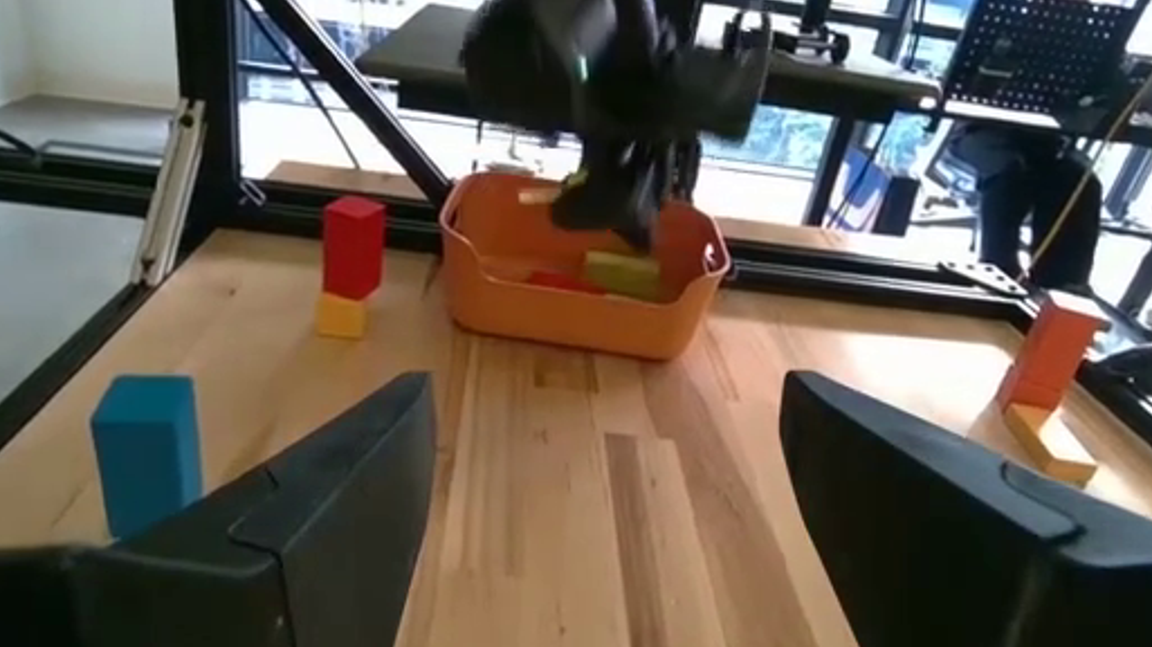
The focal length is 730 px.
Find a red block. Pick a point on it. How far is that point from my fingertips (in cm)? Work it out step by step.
Where the fingertips would meet: pixel (620, 400), depth: about 10.9 cm
Red block: pixel (351, 214), depth: about 46.9 cm
Ahead = object depth - fingertip depth = 46.9 - 10.9 = 36.0 cm
Right of the fingertips: about -13.8 cm
Down from the fingertips: about -5.8 cm
Total distance = sqrt(ahead^2 + right^2 + down^2) = sqrt(36.0^2 + (-13.8)^2 + (-5.8)^2) = 39.0 cm
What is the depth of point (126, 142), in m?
3.057
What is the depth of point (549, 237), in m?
0.617
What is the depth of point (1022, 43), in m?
2.036
